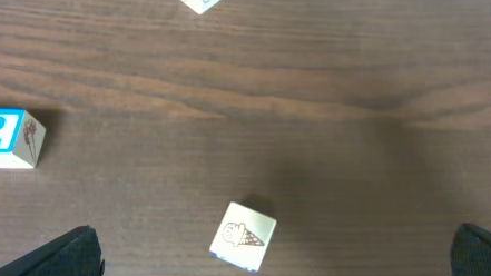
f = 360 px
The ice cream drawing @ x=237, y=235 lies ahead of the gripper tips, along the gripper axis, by 9.0 cm.
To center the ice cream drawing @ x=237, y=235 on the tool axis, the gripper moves 1.9 cm left and 7.4 cm down.
